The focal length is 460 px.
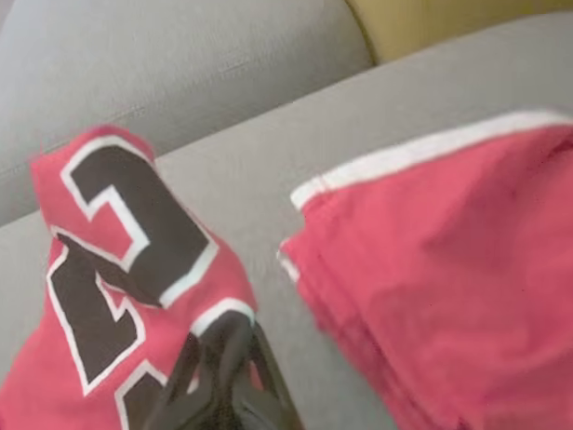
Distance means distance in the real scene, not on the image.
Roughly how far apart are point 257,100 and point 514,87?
0.280m

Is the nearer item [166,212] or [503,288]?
[166,212]

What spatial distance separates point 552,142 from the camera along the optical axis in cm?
22.6

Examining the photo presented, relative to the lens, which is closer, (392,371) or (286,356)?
(392,371)

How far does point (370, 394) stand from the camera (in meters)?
0.203

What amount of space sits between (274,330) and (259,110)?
0.361m

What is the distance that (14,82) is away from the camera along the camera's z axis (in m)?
0.619

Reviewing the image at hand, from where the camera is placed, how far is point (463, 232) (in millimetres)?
197

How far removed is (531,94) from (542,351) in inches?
8.37

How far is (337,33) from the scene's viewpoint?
558mm

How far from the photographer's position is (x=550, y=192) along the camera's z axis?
21.8 centimetres

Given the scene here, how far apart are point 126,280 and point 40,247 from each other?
30.0cm

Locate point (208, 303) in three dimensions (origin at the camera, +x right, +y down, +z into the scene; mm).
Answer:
(-15, 17, 85)

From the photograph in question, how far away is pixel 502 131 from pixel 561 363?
0.109 meters

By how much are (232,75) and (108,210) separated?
465 mm

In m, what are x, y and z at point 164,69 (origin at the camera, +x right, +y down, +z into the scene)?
(-0.140, -0.164, 0.541)

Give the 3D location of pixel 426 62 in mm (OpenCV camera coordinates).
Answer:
(105, -114, 393)

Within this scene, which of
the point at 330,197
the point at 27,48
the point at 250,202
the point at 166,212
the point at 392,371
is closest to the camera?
the point at 166,212

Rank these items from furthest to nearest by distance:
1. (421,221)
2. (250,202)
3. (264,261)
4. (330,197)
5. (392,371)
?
(250,202) → (264,261) → (330,197) → (421,221) → (392,371)

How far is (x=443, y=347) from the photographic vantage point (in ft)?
0.562

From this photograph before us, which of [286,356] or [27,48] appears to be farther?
[27,48]

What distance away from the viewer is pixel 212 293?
0.086 m

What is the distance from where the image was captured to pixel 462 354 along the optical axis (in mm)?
168
